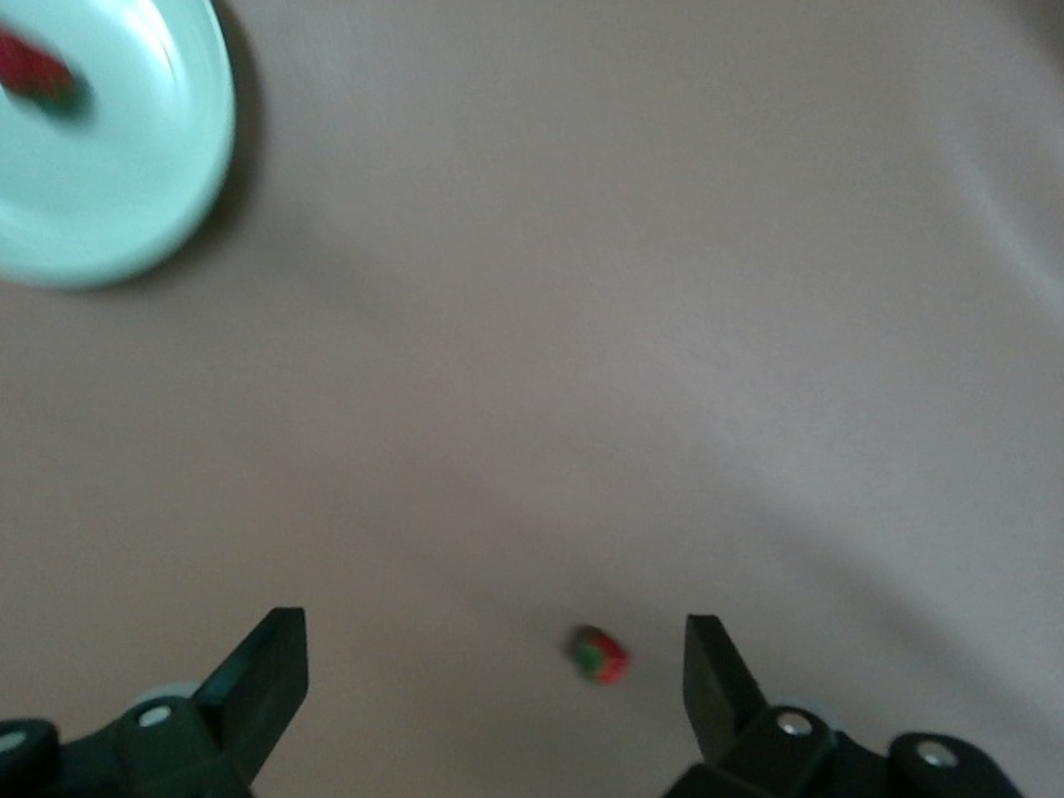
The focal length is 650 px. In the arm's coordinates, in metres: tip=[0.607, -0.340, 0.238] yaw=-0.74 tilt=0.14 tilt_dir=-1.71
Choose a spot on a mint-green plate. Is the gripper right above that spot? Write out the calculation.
Mint-green plate: pixel (112, 175)
Going straight down, the gripper lands at: (489, 430)
Gap right in the image ≈ -0.199 m
Gap up in the image ≈ 0.151 m
Image right, in the arm's axes = (cos(yaw), sin(yaw)) = (cos(-0.74), sin(-0.74)) = (0.738, -0.674)
Image up, in the arm's axes = (-sin(yaw), cos(yaw)) = (0.674, 0.738)
Move = gap right · image right + gap up · image up = -0.199 · (0.738, -0.674) + 0.151 · (0.674, 0.738) = (-0.045, 0.246) m
Goal = tip + move = (0.607, -0.340) + (-0.045, 0.246) = (0.562, -0.094) m
Distance to move = √((-0.045)² + 0.246²) = 0.250 m
Lined up (within 0.02 m)? 0.250 ≥ 0.02, so no
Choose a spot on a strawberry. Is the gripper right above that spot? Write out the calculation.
Strawberry: pixel (30, 73)
Going straight down, the gripper lands at: (489, 430)
Gap right in the image ≈ -0.218 m
Gap up in the image ≈ 0.195 m
Image right, in the arm's axes = (cos(yaw), sin(yaw)) = (cos(-0.74), sin(-0.74)) = (0.738, -0.674)
Image up, in the arm's axes = (-sin(yaw), cos(yaw)) = (0.674, 0.738)
Move = gap right · image right + gap up · image up = -0.218 · (0.738, -0.674) + 0.195 · (0.674, 0.738) = (-0.029, 0.291) m
Goal = tip + move = (0.607, -0.340) + (-0.029, 0.291) = (0.578, -0.049) m
Distance to move = √((-0.029)² + 0.291²) = 0.292 m
Lined up (within 0.02 m)? 0.292 ≥ 0.02, so no
